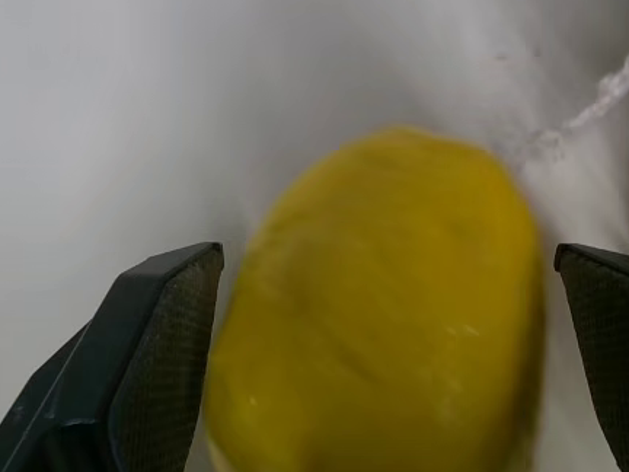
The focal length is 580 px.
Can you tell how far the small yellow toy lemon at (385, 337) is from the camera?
~7.2 centimetres
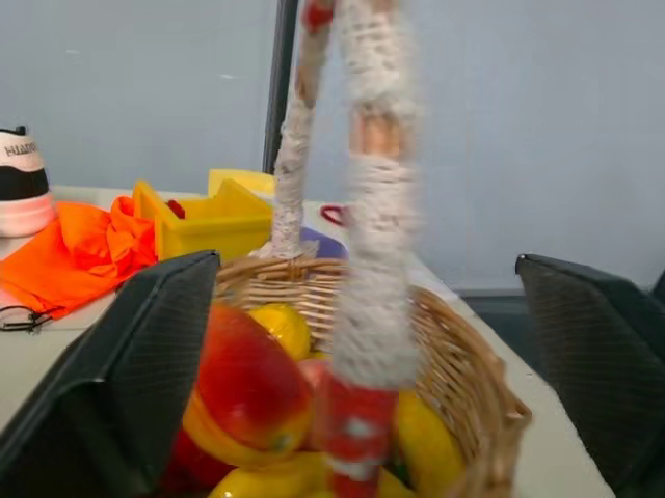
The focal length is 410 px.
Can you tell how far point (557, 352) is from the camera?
~8.2 centimetres
